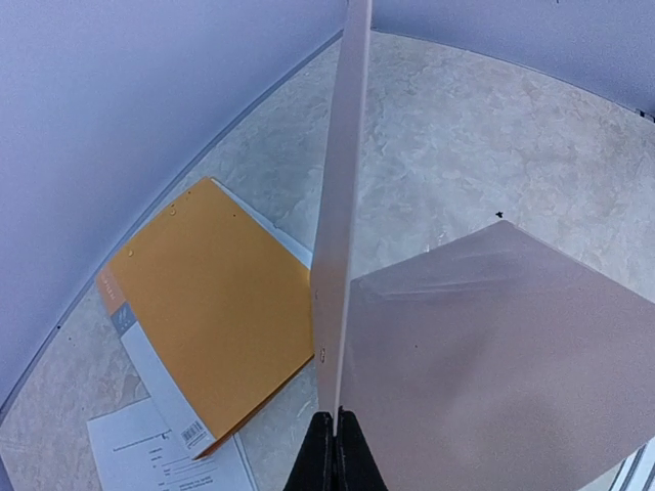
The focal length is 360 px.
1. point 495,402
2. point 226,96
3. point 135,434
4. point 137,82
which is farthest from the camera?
point 226,96

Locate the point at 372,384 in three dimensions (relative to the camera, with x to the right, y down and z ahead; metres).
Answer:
(0.041, 0.130, 0.323)

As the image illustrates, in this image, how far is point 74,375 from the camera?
0.409 meters

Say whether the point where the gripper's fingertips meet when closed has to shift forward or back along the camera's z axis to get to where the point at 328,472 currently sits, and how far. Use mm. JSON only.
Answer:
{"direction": "back", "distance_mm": 23}

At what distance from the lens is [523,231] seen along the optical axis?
0.378 meters

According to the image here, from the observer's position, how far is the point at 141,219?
53.7 centimetres

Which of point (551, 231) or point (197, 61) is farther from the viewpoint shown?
point (197, 61)

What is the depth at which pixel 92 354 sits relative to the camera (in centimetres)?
42.1

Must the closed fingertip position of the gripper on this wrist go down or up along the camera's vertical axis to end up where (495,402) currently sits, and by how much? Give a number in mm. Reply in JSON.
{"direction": "down", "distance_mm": 95}

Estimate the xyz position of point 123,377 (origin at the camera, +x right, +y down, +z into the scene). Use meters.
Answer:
(-0.264, 0.169, 0.393)

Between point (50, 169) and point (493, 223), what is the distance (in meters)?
0.583

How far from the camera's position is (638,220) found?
13.52 inches

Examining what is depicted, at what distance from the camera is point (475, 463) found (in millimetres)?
267

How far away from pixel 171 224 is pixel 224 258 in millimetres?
114

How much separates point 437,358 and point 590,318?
0.177 m

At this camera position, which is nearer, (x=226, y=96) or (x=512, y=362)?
(x=512, y=362)

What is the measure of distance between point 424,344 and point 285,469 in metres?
0.185

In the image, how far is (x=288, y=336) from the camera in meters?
0.373

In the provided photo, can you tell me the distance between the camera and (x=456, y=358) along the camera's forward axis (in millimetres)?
321

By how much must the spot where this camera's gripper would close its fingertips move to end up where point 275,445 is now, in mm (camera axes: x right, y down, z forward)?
(-54, 147, 226)

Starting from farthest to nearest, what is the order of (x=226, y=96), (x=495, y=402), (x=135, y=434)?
(x=226, y=96) → (x=135, y=434) → (x=495, y=402)

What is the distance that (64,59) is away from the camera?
0.337 m

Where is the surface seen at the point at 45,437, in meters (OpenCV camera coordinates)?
(-0.419, 0.283, 0.366)

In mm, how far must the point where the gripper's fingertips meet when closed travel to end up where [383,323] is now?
266

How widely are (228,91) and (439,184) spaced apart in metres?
0.400

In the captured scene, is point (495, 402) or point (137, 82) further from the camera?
point (137, 82)

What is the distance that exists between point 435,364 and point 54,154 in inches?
21.18
